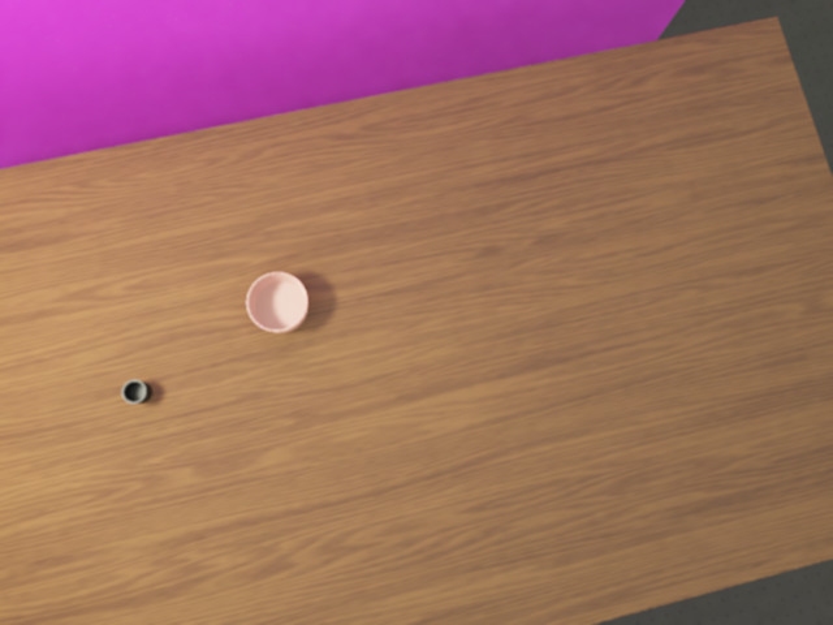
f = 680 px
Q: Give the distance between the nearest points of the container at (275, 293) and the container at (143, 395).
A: Approximately 0.179 metres.
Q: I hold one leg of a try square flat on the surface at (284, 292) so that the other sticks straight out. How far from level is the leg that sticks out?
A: Approximately 90 degrees.
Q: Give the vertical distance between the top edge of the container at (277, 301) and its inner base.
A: Approximately 0.042 metres.
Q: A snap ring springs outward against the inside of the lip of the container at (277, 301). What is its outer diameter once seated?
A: Approximately 0.085 metres.
